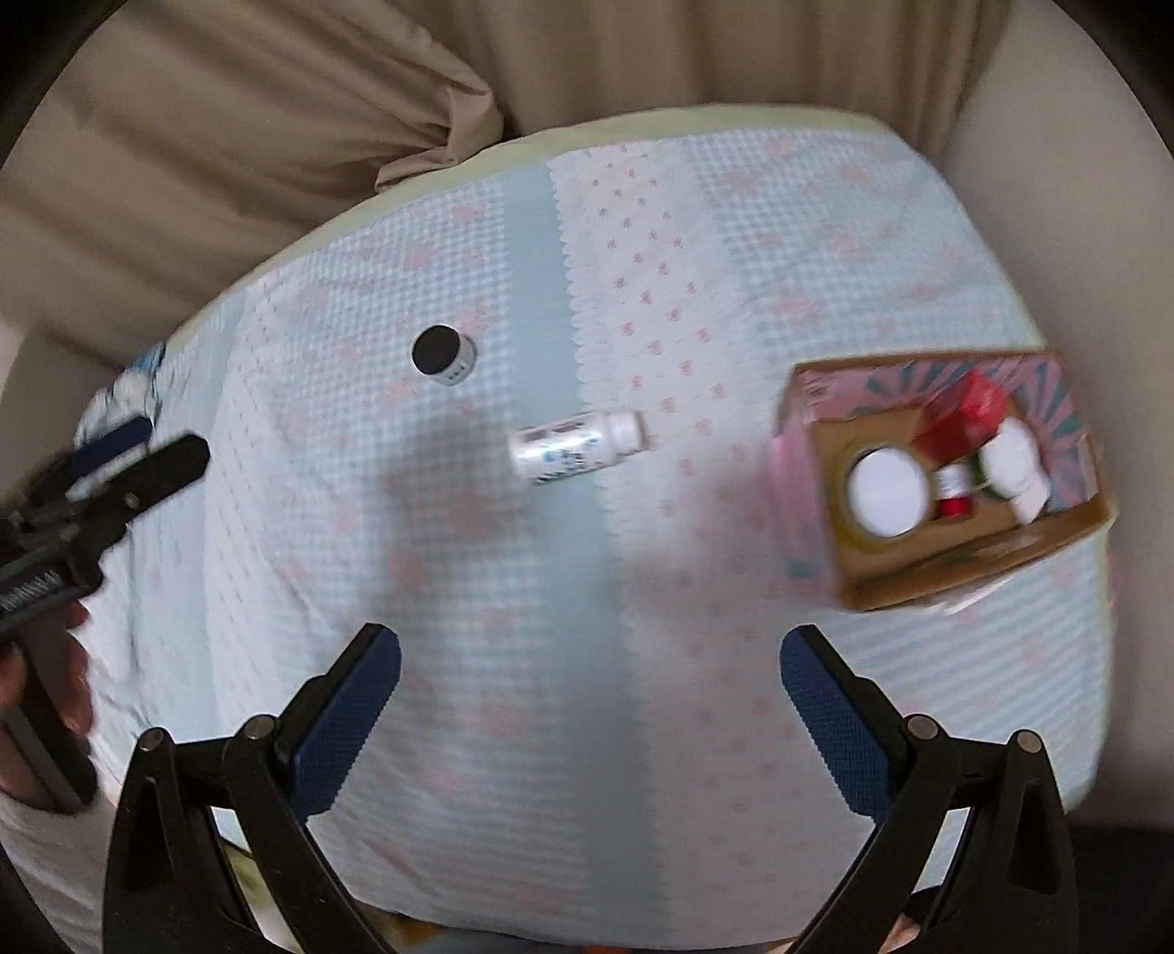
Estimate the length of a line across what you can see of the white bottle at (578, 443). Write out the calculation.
Actual size: about 4.4 cm
Endpoints: (571, 418), (586, 472)
Apparent size = sqrt((586 - 571)^2 + (472 - 418)^2) = 56 px
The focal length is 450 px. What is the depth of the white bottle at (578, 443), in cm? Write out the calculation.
Distance = focal length * actual size / apparent size = 450 * 4.4 / 56 = 35.4 cm
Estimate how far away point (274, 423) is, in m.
0.480
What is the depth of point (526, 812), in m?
0.322
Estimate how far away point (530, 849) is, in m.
0.312
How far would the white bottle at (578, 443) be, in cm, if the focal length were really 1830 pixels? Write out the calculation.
Distance = focal length * actual size / apparent size = 1830 * 4.4 / 56 = 143.8 cm
